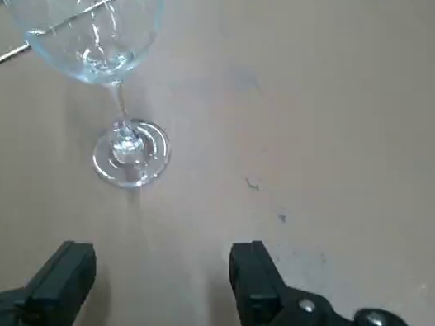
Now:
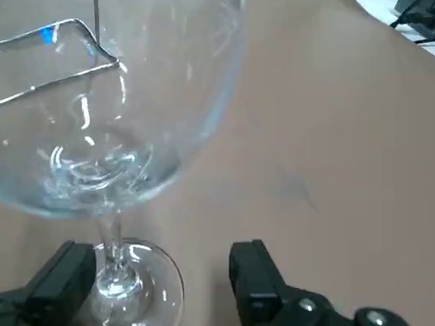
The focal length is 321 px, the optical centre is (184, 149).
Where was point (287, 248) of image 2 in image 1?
[237, 120]
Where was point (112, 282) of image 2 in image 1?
[124, 140]
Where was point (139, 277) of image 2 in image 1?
[141, 138]
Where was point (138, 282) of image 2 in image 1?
[140, 141]
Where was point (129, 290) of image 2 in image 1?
[135, 145]
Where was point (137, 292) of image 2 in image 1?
[140, 147]
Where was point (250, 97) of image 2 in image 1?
[222, 16]
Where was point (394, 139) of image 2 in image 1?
[333, 41]
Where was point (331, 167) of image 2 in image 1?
[277, 66]
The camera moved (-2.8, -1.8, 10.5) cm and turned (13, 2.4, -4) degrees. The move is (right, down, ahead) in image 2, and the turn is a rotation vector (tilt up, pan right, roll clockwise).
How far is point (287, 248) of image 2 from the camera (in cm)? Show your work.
Same point in image 1: (237, 120)
Lens distortion: small
Corrected for the turn = (237, 120) rotated by (-13, -2.4, 4) degrees = (223, 196)
Shift in x = 223 - 287 = -64 px
Pixels from centre = 223 - 184 = 39 px
Depth = (focal length * move right - pixels from centre * move ahead) / shift = (321 * (-2.8) - 39 * 10.5) / (-64) = (-898.8 - 409.5) / (-64) = -1308.3 / (-64) = 20.4 cm
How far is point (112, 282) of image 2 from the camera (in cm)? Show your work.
Same point in image 1: (124, 140)
Lens distortion: small
Corrected for the turn = (124, 140) rotated by (-13, -2.4, 4) degrees = (107, 209)
Shift in y = 209 - 282 = -73 px
Pixels from centre = 209 - 149 = 60 px
Depth = (focal length * move down - pixels from centre * move ahead) / shift = (321 * (-1.8) - 60 * 10.5) / (-73) = (-577.8 - 630) / (-73) = -1207.8 / (-73) = 16.5 cm
